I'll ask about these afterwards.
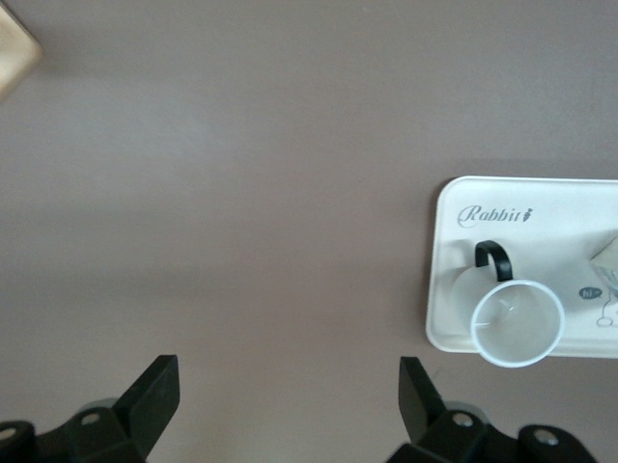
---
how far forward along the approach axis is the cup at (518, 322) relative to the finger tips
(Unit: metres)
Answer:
0.285 meters
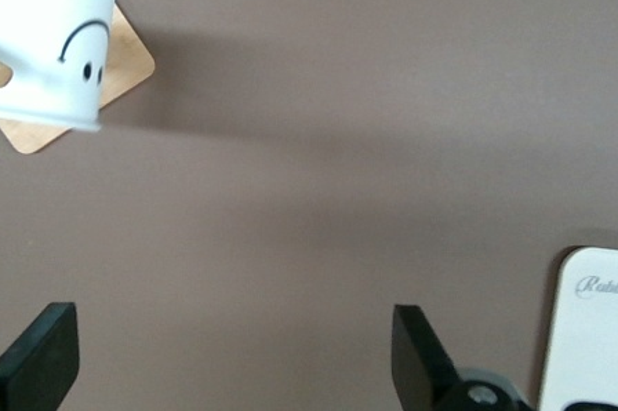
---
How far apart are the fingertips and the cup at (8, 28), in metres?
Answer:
0.177 meters
